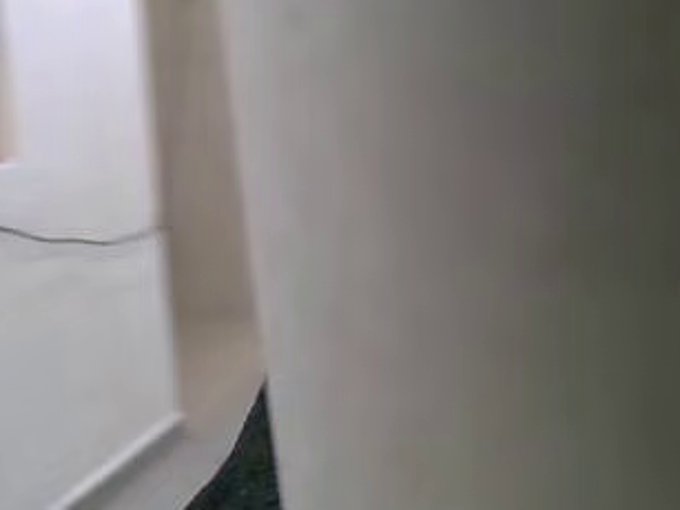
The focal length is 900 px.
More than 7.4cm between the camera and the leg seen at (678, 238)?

No

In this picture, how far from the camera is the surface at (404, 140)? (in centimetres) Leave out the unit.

5.1

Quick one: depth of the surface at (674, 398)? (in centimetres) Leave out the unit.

4.9

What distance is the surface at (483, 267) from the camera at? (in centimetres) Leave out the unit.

5.1

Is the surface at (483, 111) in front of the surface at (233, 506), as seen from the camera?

Yes

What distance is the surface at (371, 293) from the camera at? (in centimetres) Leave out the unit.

5.6

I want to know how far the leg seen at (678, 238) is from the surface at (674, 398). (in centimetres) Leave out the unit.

0.9

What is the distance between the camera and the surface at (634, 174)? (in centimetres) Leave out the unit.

4.6

